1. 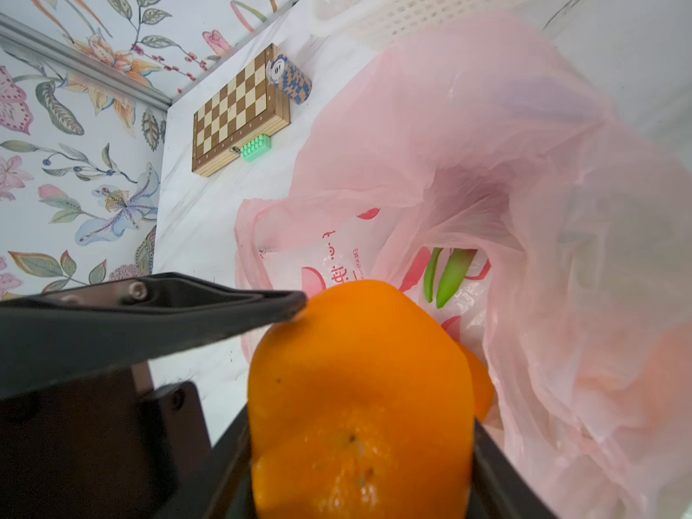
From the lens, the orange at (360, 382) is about 7 centimeters away.
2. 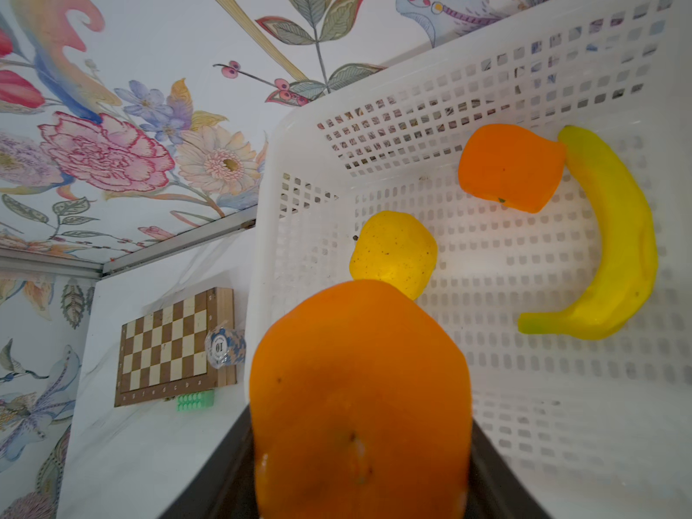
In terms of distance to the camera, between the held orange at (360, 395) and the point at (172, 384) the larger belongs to the point at (172, 384).
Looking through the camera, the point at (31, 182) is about 39 centimeters away.
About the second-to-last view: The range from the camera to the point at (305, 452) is 7 centimeters.
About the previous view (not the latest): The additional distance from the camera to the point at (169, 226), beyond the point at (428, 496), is 59 centimeters.
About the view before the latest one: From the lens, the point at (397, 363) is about 7 centimeters away.
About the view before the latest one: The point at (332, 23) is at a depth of 26 centimeters.
